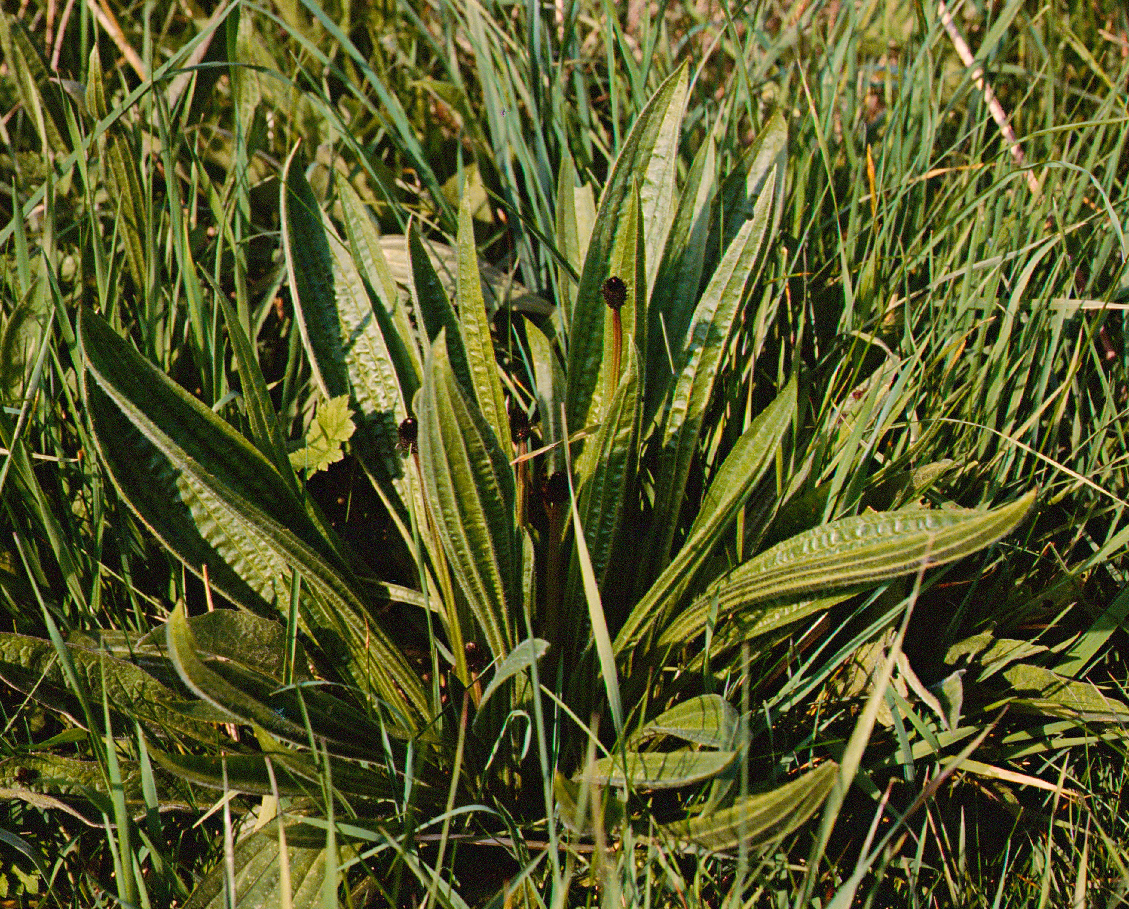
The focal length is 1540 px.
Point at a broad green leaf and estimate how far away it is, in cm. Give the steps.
Position in the image: (228, 508)
Edges: (79, 322), (421, 708)
Apparent size = √((421 − 79)² + (708 − 322)²) = 516 px
Actual size ≈ 18.5 cm
Distance = focal length × actual size ÷ apparent size = 1540 × 18.5 ÷ 516 = 55.2 cm
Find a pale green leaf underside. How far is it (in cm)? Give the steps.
Position in the image: (759, 813)
Edges: (671, 838), (833, 784)
Apparent size = √((833 − 671)² + (838 − 784)²) = 171 px
Actual size ≈ 5.3 cm
Distance = focal length × actual size ÷ apparent size = 1540 × 5.3 ÷ 171 = 47.7 cm
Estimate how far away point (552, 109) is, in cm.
72.8
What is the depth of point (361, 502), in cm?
65.8
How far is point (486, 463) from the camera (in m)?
0.515
